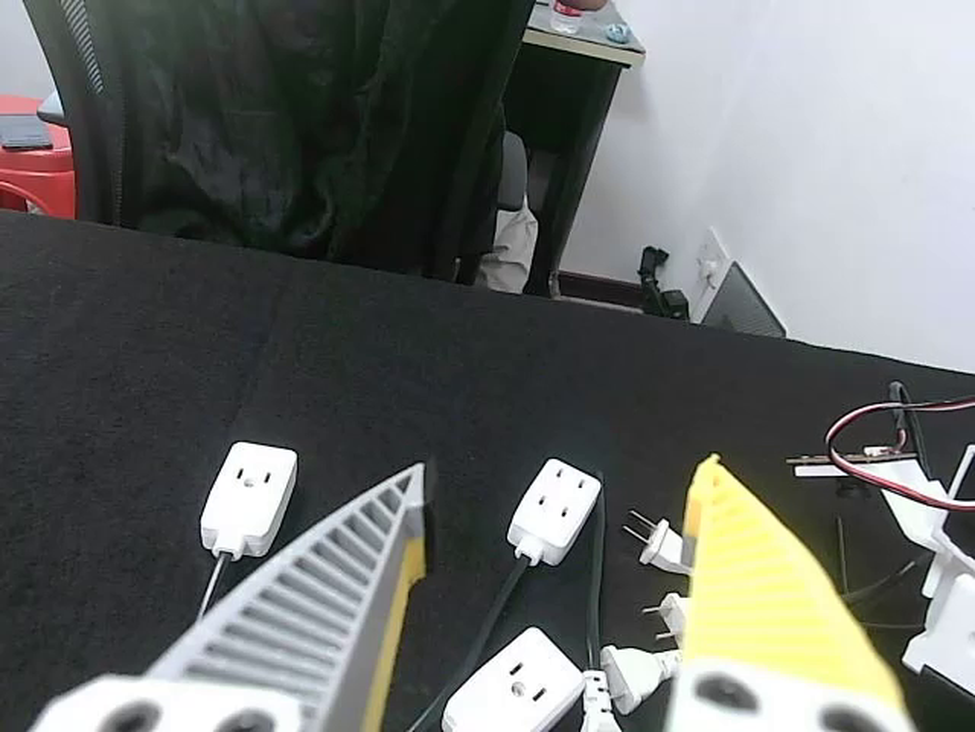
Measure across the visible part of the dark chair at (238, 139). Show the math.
Physical size: about 38.7 cm
Endpoints: (72, 139), (501, 139)
Apparent size = 501 - 72 = 429 px
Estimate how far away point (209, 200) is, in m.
0.59
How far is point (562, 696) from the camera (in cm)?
25.4
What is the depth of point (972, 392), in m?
0.52
